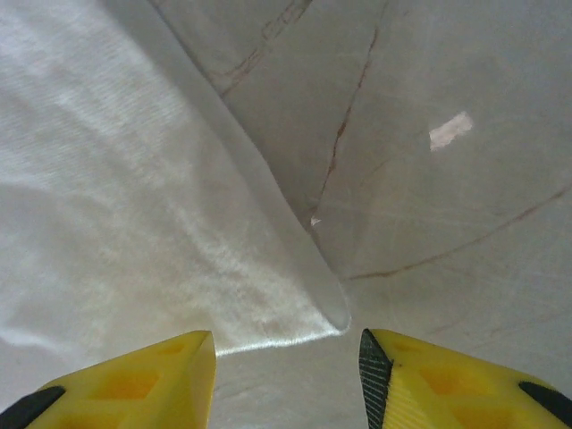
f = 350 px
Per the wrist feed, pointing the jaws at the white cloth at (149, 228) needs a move up.
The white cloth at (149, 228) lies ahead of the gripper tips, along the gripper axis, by 0.5 inches.
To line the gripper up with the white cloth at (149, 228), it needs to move 1.4 inches to the left.
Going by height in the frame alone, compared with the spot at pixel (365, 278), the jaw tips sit lower.
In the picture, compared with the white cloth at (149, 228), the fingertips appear lower.
